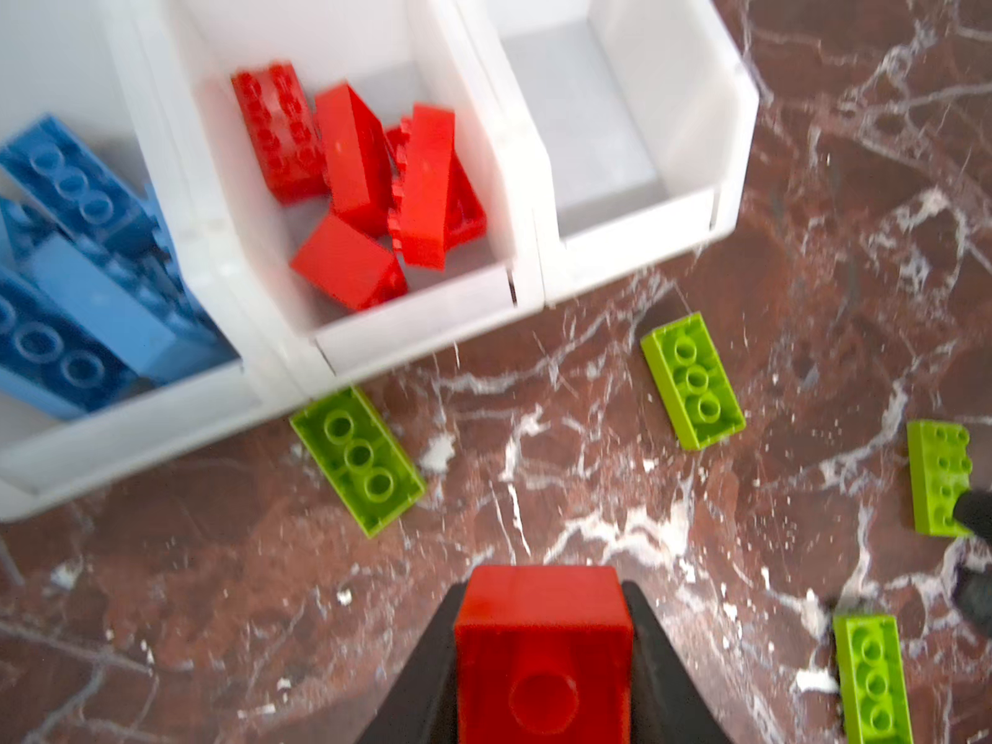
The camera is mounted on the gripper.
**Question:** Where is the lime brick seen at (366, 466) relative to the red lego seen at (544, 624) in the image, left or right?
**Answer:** left

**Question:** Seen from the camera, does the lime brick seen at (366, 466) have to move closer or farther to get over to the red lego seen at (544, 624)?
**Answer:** closer

